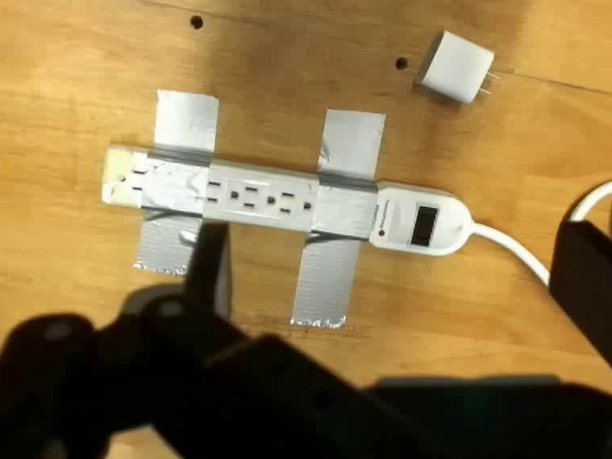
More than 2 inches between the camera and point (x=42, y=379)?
yes
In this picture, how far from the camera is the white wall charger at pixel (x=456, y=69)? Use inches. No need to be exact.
17 inches
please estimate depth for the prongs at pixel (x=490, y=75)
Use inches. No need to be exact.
18 inches
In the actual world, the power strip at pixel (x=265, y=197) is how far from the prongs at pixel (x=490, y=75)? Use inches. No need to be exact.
8 inches
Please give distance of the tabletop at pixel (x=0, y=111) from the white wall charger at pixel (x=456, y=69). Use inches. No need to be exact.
14 inches
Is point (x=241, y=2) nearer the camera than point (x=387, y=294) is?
yes
